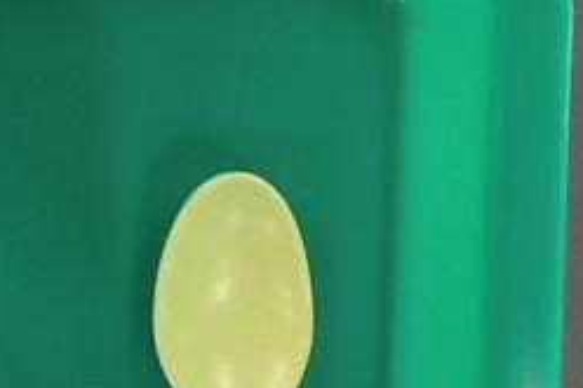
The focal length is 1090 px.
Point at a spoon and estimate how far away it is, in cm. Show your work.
Location: (233, 304)
Endpoints: (170, 384), (297, 384)
Size in pixels = 297 - 170 = 127 px
Actual size ≈ 2.7 cm
Depth = focal length · actual size / size in pixels = 1090 · 2.7 / 127 = 23.2 cm
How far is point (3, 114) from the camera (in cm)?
23.2
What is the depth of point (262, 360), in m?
0.228
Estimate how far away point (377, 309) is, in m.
0.238
